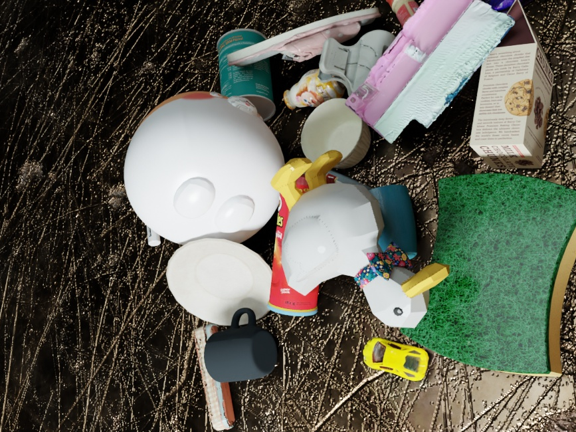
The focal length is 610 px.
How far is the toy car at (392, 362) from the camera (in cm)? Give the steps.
Edges: (363, 350), (428, 367)
Real size ≈ 9.8 cm
Size in pixels = √((428 − 363)² + (367 − 350)²) = 67 px
Depth = focal length × real size / size in pixels = 610 × 9.8 / 67 = 89.2 cm
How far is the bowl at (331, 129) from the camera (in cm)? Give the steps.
Edges: (339, 98), (339, 169)
Real size ≈ 11.7 cm
Size in pixels = 169 − 98 = 71 px
Depth = focal length × real size / size in pixels = 610 × 11.7 / 71 = 100.5 cm
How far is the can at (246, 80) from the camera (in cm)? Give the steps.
Edges: (252, 29), (264, 120)
Real size ≈ 17.2 cm
Size in pixels = √((264 − 252)² + (120 − 29)²) = 92 px
Depth = focal length × real size / size in pixels = 610 × 17.2 / 92 = 114.0 cm
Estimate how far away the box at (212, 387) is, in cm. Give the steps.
Edges: (204, 324), (223, 430)
Real size ≈ 18.6 cm
Size in pixels = √((223 − 204)² + (430 − 324)²) = 108 px
Depth = focal length × real size / size in pixels = 610 × 18.6 / 108 = 105.1 cm
